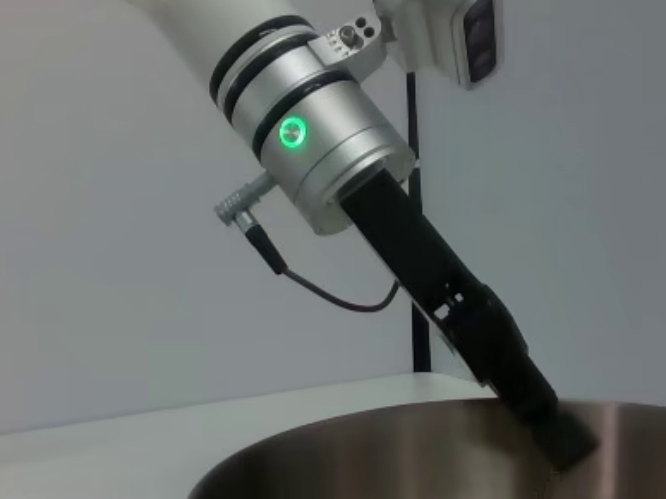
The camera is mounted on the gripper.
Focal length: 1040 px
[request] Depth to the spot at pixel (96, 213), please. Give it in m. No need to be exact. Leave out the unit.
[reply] 0.87
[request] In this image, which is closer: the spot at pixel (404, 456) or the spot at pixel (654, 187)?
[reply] spot at pixel (404, 456)
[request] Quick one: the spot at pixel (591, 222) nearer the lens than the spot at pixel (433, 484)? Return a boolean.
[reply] false
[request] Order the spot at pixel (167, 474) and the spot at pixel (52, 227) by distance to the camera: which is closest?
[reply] spot at pixel (167, 474)
